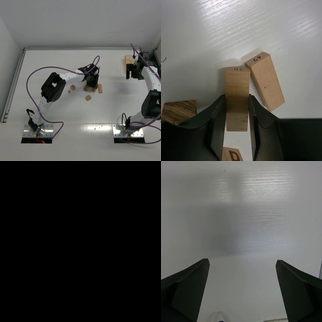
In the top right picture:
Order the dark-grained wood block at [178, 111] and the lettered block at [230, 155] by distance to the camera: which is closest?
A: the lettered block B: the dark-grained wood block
B
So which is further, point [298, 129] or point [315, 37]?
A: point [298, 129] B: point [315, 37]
B
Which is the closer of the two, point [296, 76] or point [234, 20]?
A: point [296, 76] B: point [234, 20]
B
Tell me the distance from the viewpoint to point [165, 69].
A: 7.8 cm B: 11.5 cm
B
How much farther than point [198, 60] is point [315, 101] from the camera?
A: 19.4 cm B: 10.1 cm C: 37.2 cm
B
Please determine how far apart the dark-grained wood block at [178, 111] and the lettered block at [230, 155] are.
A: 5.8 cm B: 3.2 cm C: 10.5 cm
C
